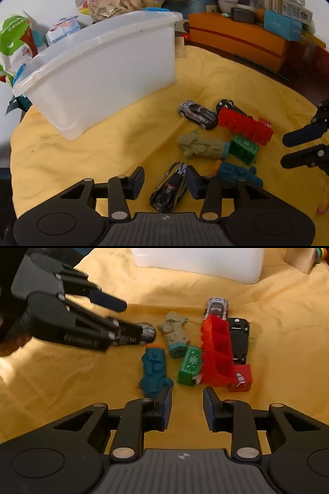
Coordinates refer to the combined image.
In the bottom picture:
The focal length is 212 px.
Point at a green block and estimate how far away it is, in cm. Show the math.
Pixel: (189, 364)
Opposite edges: (185, 385), (196, 346)
Size in the image = sqrt((196 - 185)^2 + (385 - 346)^2) = 41 px
Real size: about 4.1 cm
Distance = focal length * real size / size in the image = 212 * 4.1 / 41 = 21.2 cm
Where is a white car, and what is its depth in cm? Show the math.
Pixel: (216, 307)
Opposite edges: (206, 307), (228, 309)
Size in the image = sqrt((228 - 206)^2 + (309 - 307)^2) = 22 px
Real size: about 2.8 cm
Distance = focal length * real size / size in the image = 212 * 2.8 / 22 = 27.0 cm
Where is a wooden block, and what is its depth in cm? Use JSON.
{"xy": [300, 254], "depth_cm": 32.5}
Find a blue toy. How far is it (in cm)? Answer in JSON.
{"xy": [154, 367], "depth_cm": 20.9}
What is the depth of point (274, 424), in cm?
7.8
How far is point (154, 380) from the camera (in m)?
0.201
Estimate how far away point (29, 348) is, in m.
0.266
